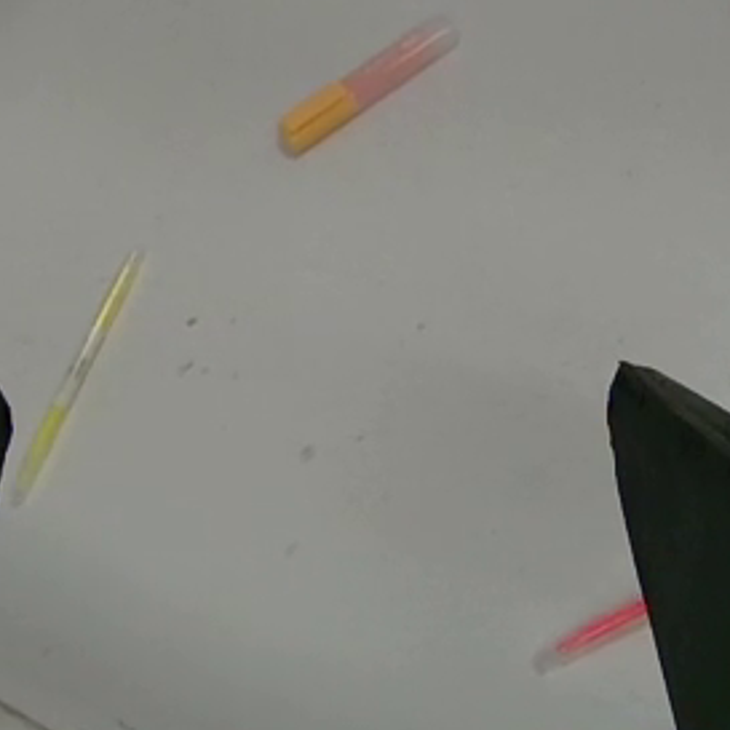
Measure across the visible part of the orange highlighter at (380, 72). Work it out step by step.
Real size: about 12.1 cm
Opposite edges: (280, 142), (449, 25)
Size in the image = sqrt((449 - 280)^2 + (142 - 25)^2) = 206 px
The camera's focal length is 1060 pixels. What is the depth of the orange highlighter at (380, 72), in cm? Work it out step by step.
Distance from the camera = focal length * real size / size in the image = 1060 * 12.1 / 206 = 62.3 cm
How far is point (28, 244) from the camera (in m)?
0.64
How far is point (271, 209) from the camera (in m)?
0.59
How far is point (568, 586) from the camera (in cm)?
43.1
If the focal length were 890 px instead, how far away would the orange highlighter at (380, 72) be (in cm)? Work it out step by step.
Distance from the camera = focal length * real size / size in the image = 890 * 12.1 / 206 = 52.3 cm
